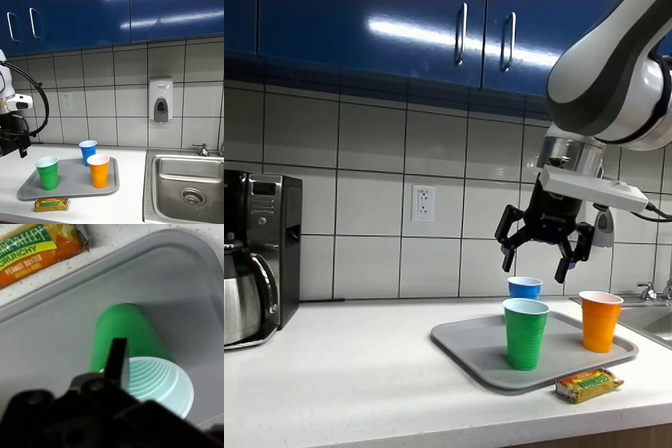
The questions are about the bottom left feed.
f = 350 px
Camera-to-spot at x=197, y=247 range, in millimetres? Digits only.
323
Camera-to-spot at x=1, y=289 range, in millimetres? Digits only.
355
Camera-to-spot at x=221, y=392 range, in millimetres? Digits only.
456
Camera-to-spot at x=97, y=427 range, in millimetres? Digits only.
107
